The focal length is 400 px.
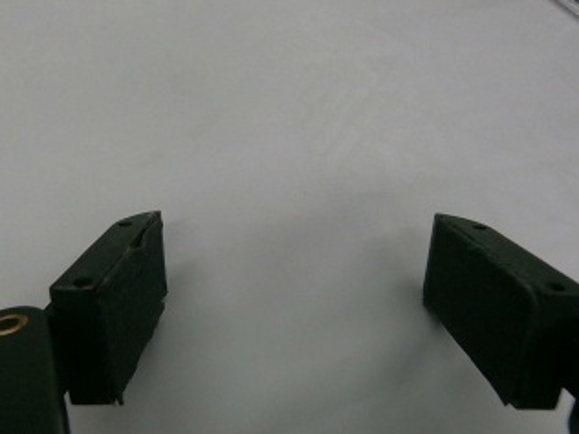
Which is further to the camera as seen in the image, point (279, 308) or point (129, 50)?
point (129, 50)

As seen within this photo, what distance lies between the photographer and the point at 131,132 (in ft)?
0.46

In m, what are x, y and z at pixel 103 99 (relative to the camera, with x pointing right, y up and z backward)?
(-0.071, 0.045, -0.145)

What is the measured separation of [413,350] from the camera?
0.11 metres

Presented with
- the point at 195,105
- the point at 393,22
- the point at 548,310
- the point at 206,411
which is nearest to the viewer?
the point at 548,310

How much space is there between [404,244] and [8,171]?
0.13 meters

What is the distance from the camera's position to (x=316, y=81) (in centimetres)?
15.4

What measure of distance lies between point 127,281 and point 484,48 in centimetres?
16.5

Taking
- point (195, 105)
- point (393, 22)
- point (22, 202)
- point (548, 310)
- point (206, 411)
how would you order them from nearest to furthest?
point (548, 310)
point (206, 411)
point (22, 202)
point (195, 105)
point (393, 22)

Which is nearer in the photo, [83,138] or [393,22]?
[83,138]

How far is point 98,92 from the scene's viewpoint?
5.78 inches

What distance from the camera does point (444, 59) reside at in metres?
0.16

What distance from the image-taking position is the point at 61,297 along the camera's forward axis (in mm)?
61

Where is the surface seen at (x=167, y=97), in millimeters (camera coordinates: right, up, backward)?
(-46, 45, -147)

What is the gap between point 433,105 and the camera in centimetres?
15.1

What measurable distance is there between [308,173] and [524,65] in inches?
3.96

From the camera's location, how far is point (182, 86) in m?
0.15

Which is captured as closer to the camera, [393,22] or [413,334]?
[413,334]

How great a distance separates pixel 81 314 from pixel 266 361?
56 mm

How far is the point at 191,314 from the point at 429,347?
65 mm

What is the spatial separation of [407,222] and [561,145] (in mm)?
65

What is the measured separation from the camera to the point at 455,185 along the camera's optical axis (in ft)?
0.44

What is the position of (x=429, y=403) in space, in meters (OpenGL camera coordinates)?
(0.035, -0.047, -0.102)
